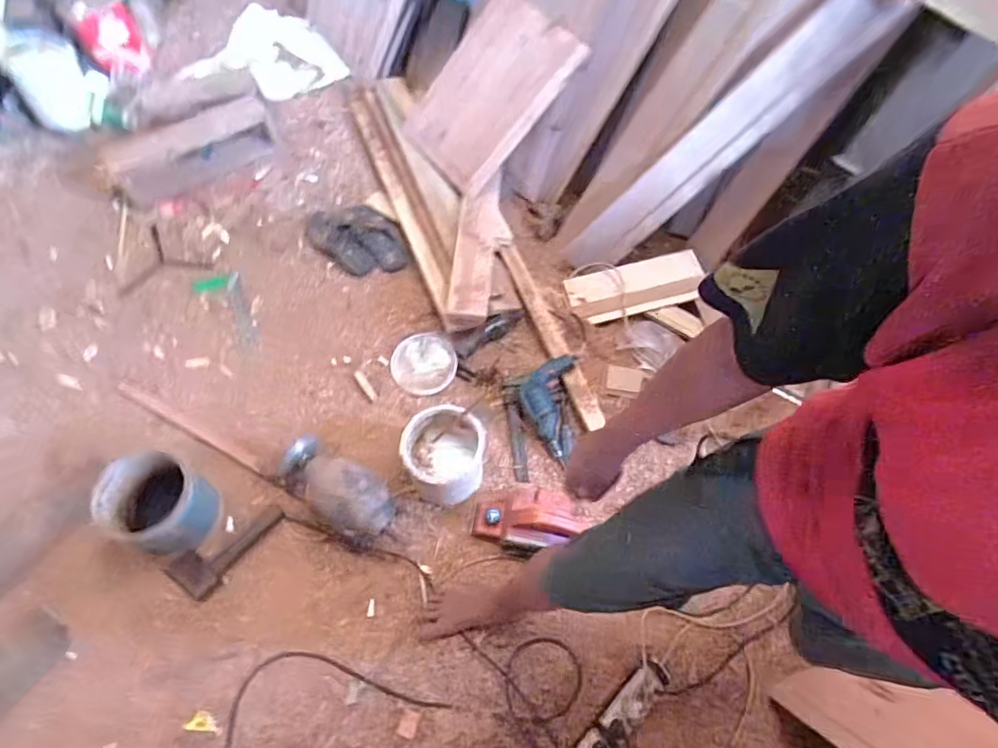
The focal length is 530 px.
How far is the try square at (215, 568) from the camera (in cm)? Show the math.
Endpoints: (185, 593), (273, 505)
Real size: about 28.4 cm
Apparent size = sqrt((273 - 185)^2 + (593 - 505)^2) = 124 px
Depth = focal length * real size / apparent size = 530 * 28.4 / 124 = 121.4 cm
